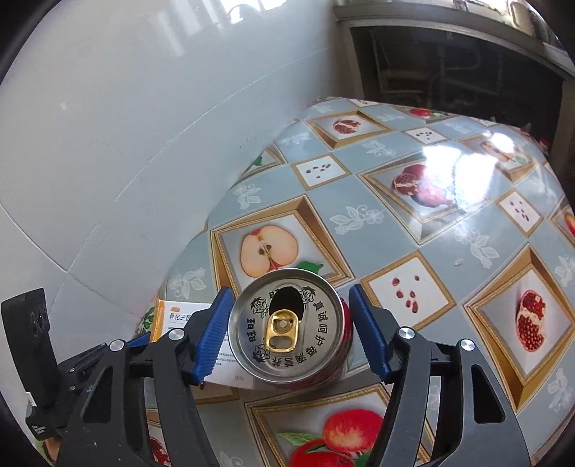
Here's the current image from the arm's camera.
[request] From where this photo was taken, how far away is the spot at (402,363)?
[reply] 60 mm
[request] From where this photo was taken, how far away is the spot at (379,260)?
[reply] 196 mm
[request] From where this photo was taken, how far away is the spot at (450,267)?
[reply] 167 mm
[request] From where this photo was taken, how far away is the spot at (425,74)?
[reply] 834 mm
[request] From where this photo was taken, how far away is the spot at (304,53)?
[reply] 442 mm
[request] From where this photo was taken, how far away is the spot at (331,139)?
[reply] 349 mm
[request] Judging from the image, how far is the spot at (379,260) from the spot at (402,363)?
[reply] 143 mm
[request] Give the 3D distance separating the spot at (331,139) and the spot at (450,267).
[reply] 278 mm
